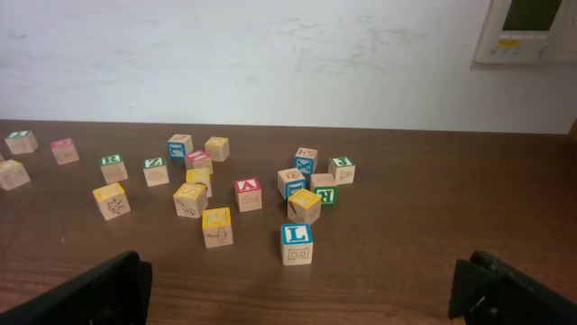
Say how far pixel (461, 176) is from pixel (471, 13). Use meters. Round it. Approximately 0.29 meters.
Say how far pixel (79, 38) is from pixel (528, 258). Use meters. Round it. Approximately 0.78 meters.
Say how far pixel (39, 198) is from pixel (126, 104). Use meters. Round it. Approximately 0.28 meters.
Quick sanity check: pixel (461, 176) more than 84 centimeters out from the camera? No
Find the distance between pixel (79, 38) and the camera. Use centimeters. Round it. Looks like 55 centimeters.
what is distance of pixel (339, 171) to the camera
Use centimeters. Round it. Its depth is about 43 centimeters.
